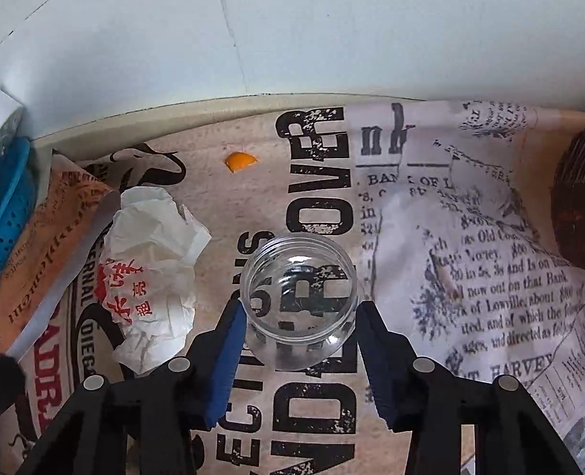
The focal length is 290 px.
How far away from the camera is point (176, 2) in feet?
0.457

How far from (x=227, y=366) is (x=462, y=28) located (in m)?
0.219

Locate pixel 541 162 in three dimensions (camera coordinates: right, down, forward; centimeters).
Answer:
(20.2, -6.1, 16.9)

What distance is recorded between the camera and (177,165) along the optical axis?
20.8cm

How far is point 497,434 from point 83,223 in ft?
0.889

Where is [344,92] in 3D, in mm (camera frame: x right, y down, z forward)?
(37, -105, 192)

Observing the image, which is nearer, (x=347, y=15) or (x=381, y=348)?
(x=381, y=348)

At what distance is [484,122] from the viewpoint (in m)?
0.171

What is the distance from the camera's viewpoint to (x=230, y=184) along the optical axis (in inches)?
7.73

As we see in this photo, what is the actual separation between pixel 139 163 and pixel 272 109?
0.373 ft

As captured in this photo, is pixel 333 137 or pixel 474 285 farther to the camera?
pixel 333 137

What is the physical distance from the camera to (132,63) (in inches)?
7.28

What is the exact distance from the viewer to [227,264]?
17.0 cm

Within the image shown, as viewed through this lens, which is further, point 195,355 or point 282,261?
point 282,261

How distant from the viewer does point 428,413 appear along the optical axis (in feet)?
0.180

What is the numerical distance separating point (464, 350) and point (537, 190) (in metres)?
0.144

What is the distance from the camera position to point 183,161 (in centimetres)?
20.9

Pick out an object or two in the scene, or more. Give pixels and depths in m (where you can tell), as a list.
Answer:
- small orange scrap (240, 162): 0.202 m
- clear plastic cup (300, 298)
- white tiled wall (306, 17): 0.148 m
